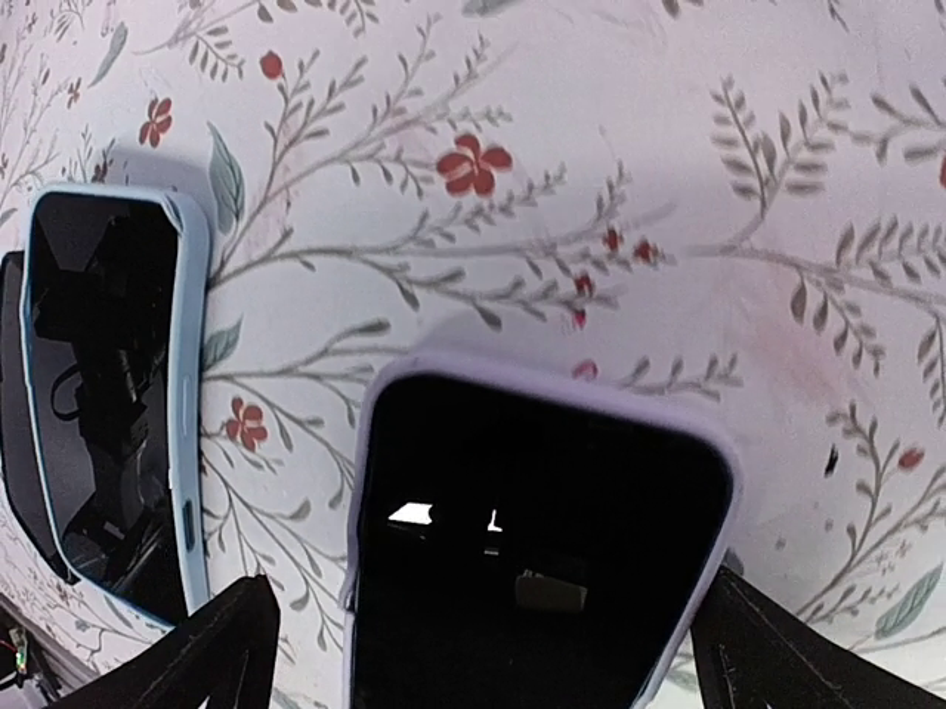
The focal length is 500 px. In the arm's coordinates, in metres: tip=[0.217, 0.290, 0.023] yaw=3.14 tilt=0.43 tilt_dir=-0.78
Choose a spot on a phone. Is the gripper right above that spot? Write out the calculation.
Phone: pixel (116, 254)
Spot straight below the gripper: (494, 587)
Gap right in the image ≈ -0.101 m
Gap up in the image ≈ 0.079 m
Image right, in the arm's axes = (cos(yaw), sin(yaw)) = (cos(3.14), sin(3.14)) = (-1.000, 0.002)
Image up, in the arm's axes = (-sin(yaw), cos(yaw)) = (-0.002, -1.000)
Move = gap right × image right + gap up × image up = -0.101 × (-1.000, 0.002) + 0.079 × (-0.002, -1.000) = (0.101, -0.079) m
Goal = tip + move = (0.217, 0.290) + (0.101, -0.079) = (0.318, 0.211) m
Length of the move = √(0.101² + (-0.079)²) = 0.128 m
Lined up (within 0.02 m)? 0.128 ≥ 0.02, so no
